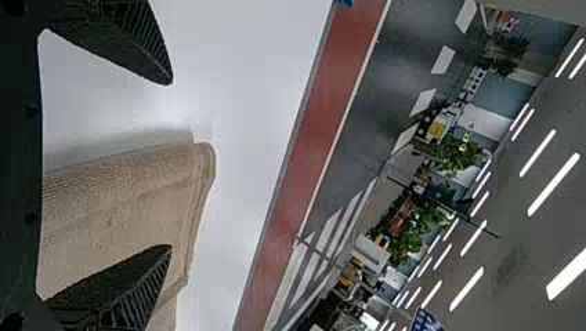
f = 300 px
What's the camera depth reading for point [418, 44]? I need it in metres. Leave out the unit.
4.19

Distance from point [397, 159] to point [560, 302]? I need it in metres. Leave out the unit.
4.68

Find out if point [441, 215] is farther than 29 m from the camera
no

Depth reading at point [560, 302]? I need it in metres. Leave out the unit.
3.17

